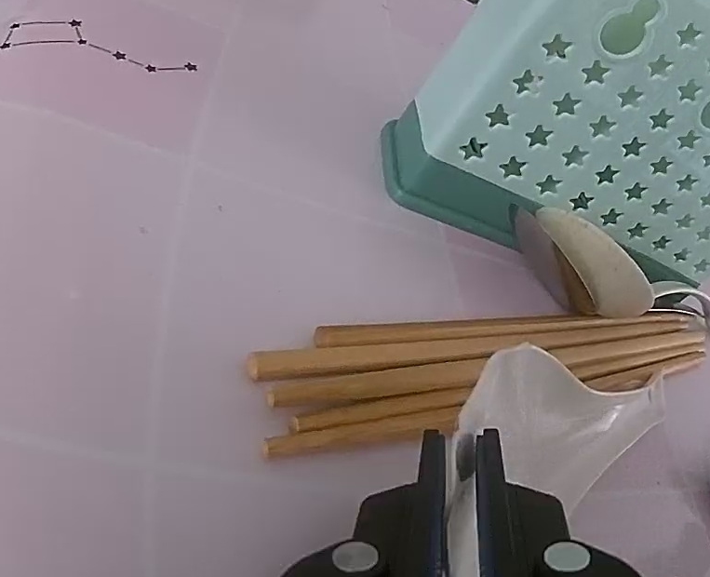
* **pixel (x=134, y=75) camera depth (m):** 0.187
* **pixel (x=416, y=365) depth from viewpoint (m):** 0.160
* **deeper object, pixel (x=37, y=113) vs pixel (x=664, y=110):** pixel (x=664, y=110)
* **pixel (x=542, y=570) vs pixel (x=141, y=194) closest:** pixel (x=542, y=570)
